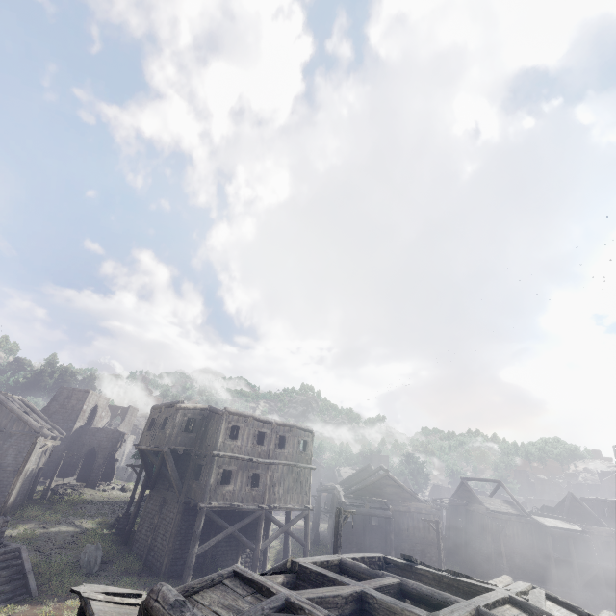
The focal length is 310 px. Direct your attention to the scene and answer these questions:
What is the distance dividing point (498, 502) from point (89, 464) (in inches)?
2078

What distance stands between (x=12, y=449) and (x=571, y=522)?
57.6 metres

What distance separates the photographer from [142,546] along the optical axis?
20484 mm

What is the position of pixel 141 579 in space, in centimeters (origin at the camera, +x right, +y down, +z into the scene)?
(-928, 1510, 1711)

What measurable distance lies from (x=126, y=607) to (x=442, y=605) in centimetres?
840

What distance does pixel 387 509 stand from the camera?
30578 mm

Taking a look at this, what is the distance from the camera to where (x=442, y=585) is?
34.9 ft

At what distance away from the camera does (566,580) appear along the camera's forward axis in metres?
32.5

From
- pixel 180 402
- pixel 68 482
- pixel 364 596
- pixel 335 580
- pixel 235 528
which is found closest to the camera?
pixel 364 596

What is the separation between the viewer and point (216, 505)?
62.3ft

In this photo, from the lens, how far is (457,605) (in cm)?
787

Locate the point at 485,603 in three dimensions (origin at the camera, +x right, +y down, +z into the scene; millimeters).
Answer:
(4829, 8022, 8375)

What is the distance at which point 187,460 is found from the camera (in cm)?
2148

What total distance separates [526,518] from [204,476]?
37.5m

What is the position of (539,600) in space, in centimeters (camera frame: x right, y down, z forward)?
(710, 896, 945)

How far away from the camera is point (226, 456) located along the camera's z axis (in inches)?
803

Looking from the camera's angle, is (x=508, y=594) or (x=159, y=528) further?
(x=159, y=528)

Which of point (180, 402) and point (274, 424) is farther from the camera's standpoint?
point (274, 424)

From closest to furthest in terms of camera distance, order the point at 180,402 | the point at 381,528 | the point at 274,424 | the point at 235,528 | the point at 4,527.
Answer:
the point at 4,527 → the point at 235,528 → the point at 180,402 → the point at 274,424 → the point at 381,528

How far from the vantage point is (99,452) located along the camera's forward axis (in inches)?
1578

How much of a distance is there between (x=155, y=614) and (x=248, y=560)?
1900 centimetres

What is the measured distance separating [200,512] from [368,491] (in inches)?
759

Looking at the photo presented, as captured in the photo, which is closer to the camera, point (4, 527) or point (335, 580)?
point (335, 580)
